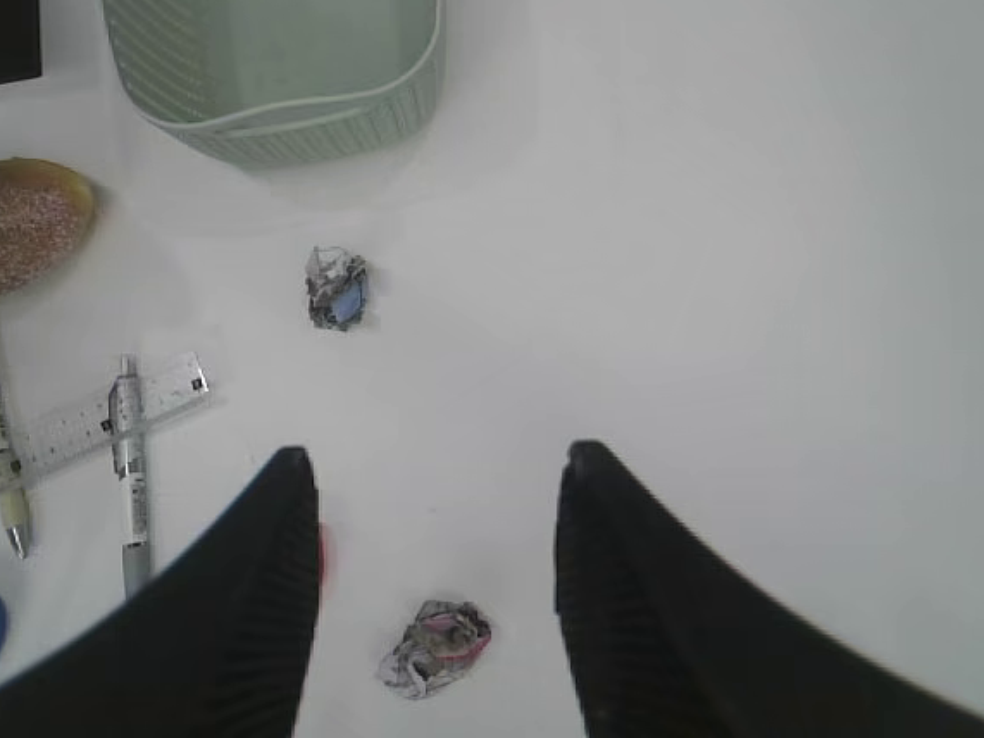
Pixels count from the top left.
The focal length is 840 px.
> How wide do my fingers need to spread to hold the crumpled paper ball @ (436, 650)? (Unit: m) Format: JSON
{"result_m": 0.033}
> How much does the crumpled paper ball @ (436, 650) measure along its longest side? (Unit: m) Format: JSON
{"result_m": 0.051}
